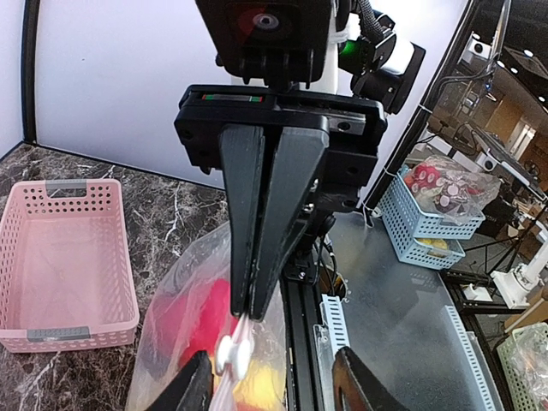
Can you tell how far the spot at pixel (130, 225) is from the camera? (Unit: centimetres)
The depth is 52.6 centimetres.

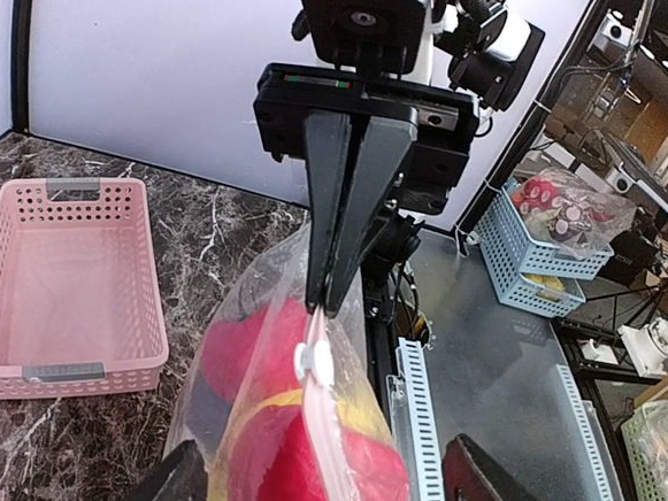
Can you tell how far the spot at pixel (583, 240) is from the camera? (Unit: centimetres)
The depth is 60.6 centimetres.

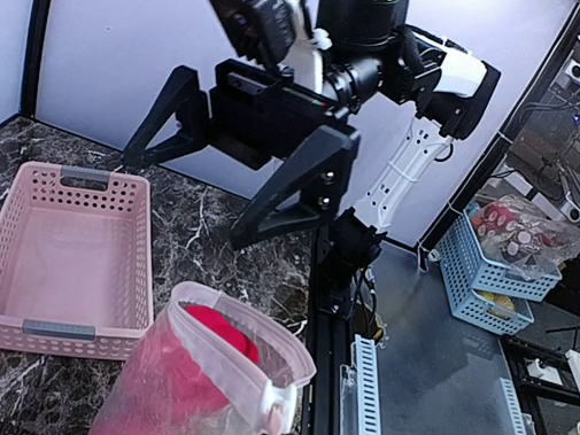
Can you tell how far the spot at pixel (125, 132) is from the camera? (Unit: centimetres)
The depth is 81.6 centimetres.

